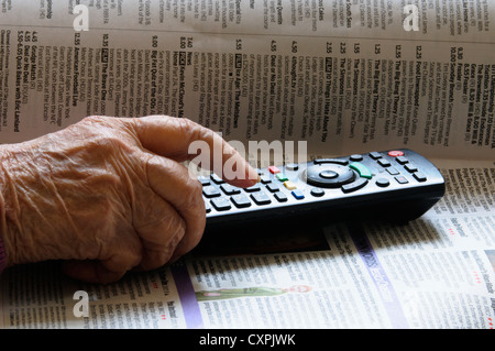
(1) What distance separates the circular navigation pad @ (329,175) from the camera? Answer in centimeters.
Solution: 68.3
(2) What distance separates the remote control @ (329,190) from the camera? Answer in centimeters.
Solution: 67.2
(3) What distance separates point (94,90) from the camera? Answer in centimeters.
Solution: 74.8
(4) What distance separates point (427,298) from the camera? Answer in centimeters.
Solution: 61.1
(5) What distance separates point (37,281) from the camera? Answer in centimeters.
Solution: 61.3
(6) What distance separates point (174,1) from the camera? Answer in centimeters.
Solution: 75.0
